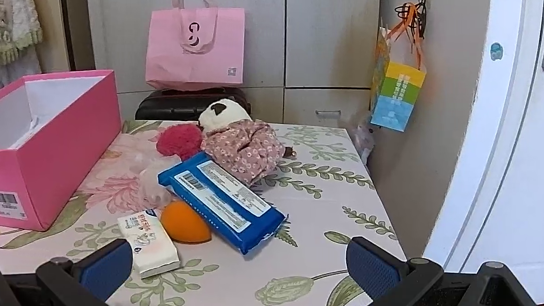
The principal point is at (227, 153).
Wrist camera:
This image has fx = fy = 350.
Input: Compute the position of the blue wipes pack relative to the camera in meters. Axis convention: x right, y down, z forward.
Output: (-0.007, 0.044, 0.356)
